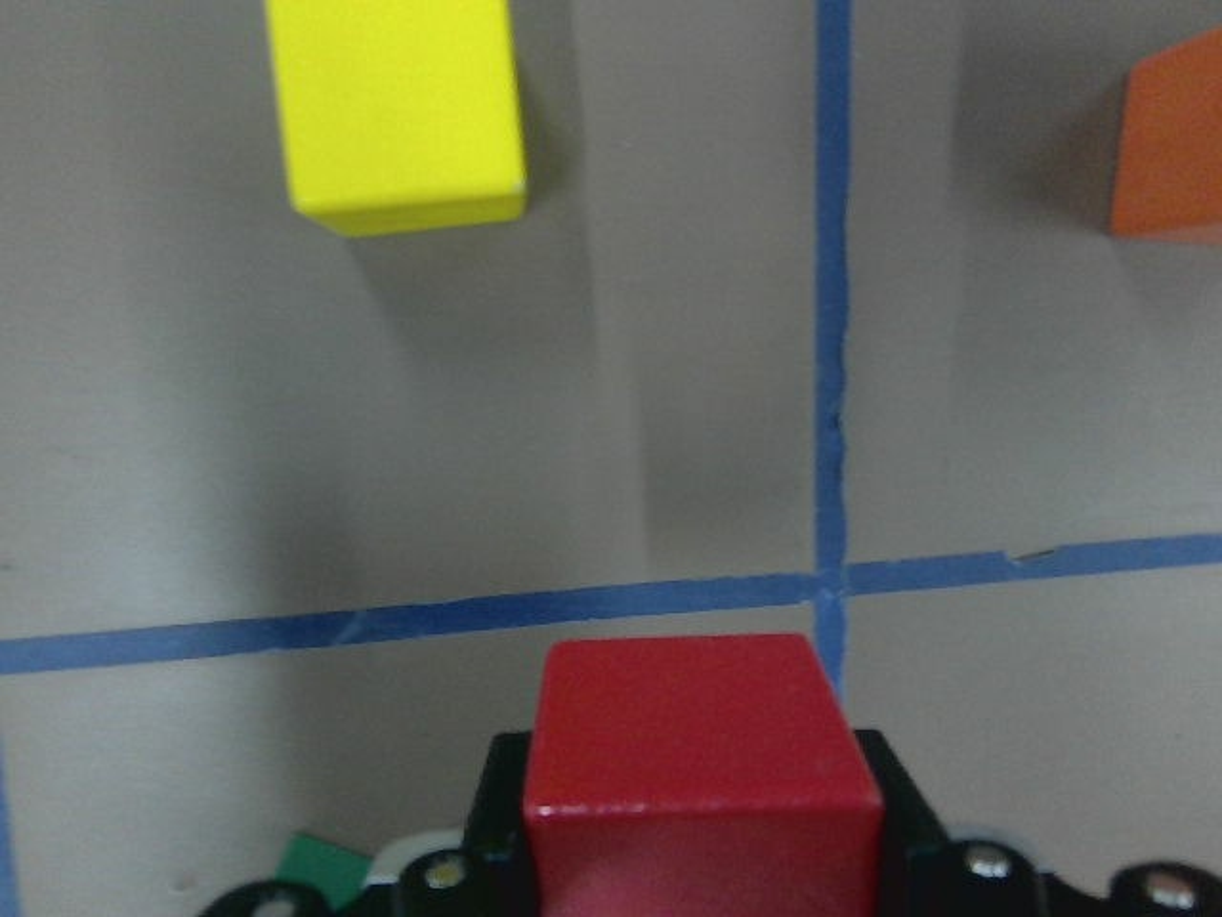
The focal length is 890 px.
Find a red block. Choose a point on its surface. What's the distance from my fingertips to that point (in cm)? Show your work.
Where the fingertips would meet: at (684, 779), depth ≈ 16.0 cm
Red block: at (701, 788), depth ≈ 12.6 cm
Forward = object depth − fingertip depth = 12.6 − 16.0 = -3.4 cm
Right of the fingertips ≈ 0.0 cm
Down from the fingertips ≈ -1.1 cm
Total distance = √(forward² + right² + down²) = √((-3.4)² + 0.0² + (-1.1)²) = 3.6 cm
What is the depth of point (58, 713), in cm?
24.5
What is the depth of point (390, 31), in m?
0.18
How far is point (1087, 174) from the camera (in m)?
0.25
